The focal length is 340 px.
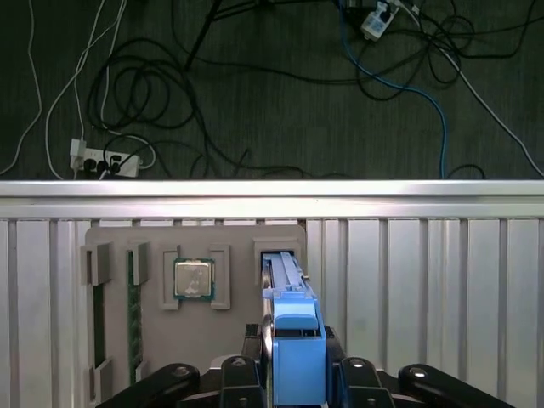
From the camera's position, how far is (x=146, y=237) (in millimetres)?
317

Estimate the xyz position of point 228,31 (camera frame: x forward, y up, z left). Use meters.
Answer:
(1.154, 0.611, 0.151)

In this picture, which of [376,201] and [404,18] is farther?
[404,18]

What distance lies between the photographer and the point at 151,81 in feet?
3.800

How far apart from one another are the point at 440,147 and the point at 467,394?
1.229 metres

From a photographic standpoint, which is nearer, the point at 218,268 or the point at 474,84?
the point at 218,268

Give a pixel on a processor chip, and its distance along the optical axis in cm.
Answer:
[194, 279], 30.5 cm

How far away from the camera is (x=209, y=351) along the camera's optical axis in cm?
32.1

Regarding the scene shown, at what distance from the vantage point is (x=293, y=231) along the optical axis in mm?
319

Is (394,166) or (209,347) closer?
(209,347)

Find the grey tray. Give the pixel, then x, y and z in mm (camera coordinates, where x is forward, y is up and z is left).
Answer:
[239,240], at (318, -31, 31)

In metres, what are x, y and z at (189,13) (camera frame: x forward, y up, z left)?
(1.153, 0.676, 0.284)

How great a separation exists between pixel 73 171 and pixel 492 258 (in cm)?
123.3

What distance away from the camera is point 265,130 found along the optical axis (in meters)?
1.161

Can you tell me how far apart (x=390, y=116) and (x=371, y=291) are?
98.3 centimetres

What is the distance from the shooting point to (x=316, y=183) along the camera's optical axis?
326 millimetres

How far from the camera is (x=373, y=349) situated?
1.079 ft

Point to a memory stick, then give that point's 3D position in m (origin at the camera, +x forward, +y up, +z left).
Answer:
(133, 310), at (0.298, -0.091, 0.124)

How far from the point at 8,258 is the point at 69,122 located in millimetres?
1019

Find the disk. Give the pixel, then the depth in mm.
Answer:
(286,285), 173 mm

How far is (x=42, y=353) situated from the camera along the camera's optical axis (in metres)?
0.323
